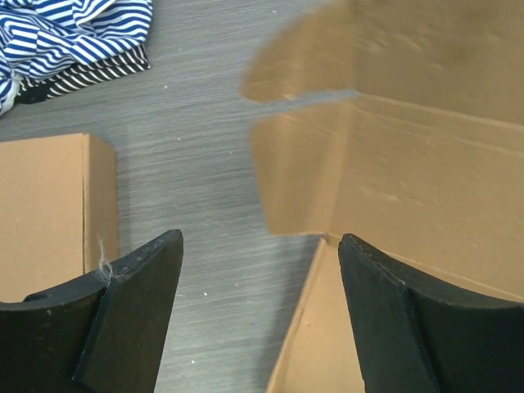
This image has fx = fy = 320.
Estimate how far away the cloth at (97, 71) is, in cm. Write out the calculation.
Physical size ≈ 16.4 cm
Endpoints: (18, 94), (147, 57)
Size in pixels = √((147 - 18)² + (94 - 57)²) = 134 px
Distance from the camera = focal length · physical size / size in pixels = 320 · 16.4 / 134 = 39.2 cm
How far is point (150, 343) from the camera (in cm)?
10.8
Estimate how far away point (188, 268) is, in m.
0.366
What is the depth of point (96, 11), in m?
0.341
